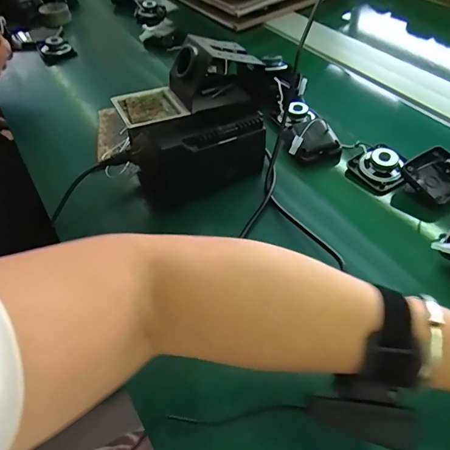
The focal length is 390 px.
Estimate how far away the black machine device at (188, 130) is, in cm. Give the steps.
Opposite edges: (188, 35), (188, 200)
True span ≈ 19.7 cm
Span in the image = 200 − 35 = 165 px
Distance from the camera = focal length × true span / span in the image = 390 × 19.7 / 165 = 46.6 cm
